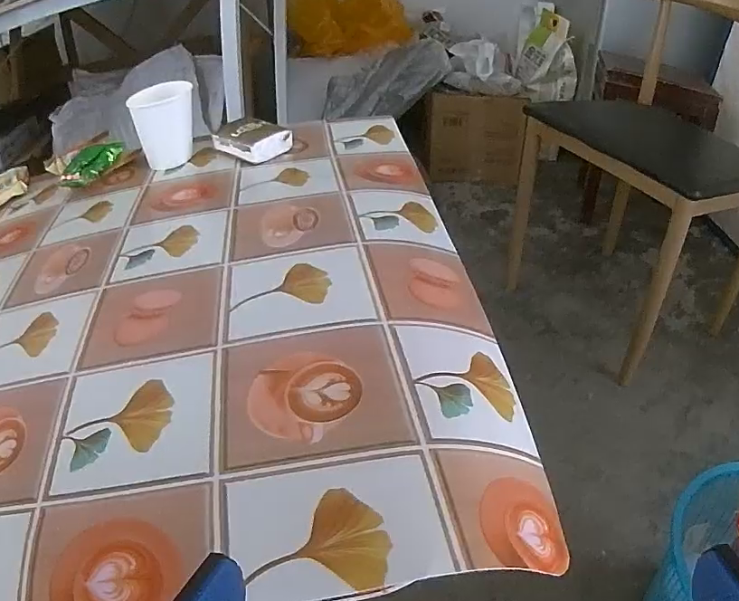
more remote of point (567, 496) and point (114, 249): point (567, 496)
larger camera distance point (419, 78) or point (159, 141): point (419, 78)
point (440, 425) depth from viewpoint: 26.6 centimeters
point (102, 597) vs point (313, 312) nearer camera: point (102, 597)
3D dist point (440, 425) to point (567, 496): 59.8 centimeters
